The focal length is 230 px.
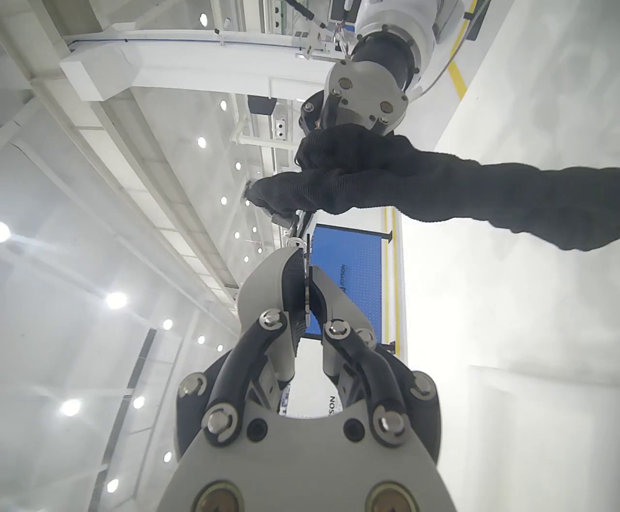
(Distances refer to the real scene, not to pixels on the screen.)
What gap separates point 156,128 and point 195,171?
91.4 cm

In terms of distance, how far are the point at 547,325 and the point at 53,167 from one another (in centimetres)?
368.6

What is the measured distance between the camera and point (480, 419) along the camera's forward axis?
0.277m

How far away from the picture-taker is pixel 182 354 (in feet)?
14.530

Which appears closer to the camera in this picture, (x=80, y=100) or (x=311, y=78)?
(x=80, y=100)

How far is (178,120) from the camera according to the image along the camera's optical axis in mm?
3436

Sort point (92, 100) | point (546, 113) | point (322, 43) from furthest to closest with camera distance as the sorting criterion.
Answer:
point (322, 43), point (92, 100), point (546, 113)

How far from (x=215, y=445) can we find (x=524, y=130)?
0.433 m

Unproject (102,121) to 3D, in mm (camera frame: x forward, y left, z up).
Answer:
(2407, 2229, 1581)

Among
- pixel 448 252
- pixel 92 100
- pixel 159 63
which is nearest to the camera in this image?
pixel 448 252

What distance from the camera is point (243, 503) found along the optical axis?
0.151 feet

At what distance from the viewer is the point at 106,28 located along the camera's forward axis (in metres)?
2.233

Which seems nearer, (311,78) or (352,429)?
(352,429)

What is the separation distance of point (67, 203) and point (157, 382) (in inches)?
120.92

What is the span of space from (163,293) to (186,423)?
450.2 cm

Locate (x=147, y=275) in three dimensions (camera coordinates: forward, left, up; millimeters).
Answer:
(3543, 2422, -187)

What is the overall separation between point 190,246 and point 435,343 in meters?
4.216

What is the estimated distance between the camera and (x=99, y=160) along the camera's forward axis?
273.3 centimetres

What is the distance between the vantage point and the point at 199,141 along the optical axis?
393.8cm

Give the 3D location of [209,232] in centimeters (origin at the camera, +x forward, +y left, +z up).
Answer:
(449.4, 183.5, 61.6)

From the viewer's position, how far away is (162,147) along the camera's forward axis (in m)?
3.255

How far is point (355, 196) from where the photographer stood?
12.0 cm

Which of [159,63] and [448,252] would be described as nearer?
[448,252]
